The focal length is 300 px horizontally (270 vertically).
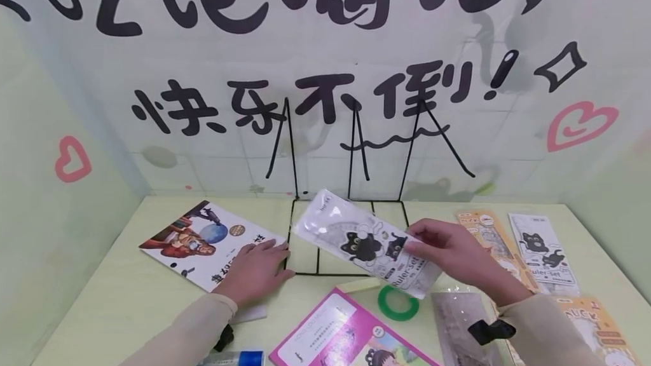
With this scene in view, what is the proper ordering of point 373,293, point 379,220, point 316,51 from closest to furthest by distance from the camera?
point 379,220 → point 316,51 → point 373,293

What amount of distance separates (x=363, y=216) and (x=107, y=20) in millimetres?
448

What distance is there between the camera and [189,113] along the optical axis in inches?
20.15

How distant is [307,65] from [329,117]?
0.102 metres

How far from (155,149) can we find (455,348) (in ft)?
2.150

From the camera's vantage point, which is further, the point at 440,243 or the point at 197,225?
the point at 197,225

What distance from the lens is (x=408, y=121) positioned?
52.0 cm

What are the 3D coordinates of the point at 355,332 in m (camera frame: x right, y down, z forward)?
(0.047, 0.255, 0.442)

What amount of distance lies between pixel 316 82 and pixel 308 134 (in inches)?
4.36

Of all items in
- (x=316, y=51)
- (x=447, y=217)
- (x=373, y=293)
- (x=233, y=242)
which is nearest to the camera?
(x=316, y=51)

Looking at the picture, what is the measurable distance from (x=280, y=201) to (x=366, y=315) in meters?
0.334

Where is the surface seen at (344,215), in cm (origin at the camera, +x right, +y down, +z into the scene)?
(2.6, 5.0, 39.8)

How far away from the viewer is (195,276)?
520mm

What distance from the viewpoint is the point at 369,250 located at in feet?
1.302

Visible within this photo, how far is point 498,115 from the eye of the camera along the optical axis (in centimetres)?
51.5

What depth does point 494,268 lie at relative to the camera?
0.344 m

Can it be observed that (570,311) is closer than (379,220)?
No

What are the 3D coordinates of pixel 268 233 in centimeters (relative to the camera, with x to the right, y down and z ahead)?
(-11.7, 11.5, 59.9)

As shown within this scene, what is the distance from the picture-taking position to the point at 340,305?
1.564ft

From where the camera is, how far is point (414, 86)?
46.8cm

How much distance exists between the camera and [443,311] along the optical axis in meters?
0.480

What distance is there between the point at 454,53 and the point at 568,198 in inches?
18.47

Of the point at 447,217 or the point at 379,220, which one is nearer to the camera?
the point at 379,220
